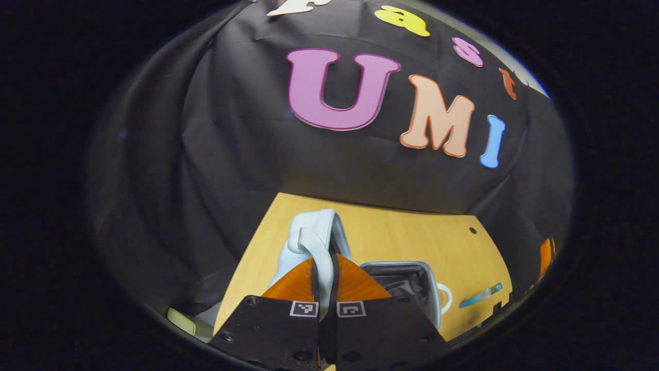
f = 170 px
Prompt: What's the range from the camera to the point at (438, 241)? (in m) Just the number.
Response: 0.497

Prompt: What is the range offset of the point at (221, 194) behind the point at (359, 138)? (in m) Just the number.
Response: 0.147

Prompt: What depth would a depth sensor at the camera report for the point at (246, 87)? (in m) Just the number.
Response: 0.389

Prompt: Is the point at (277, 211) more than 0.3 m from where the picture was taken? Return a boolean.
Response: true

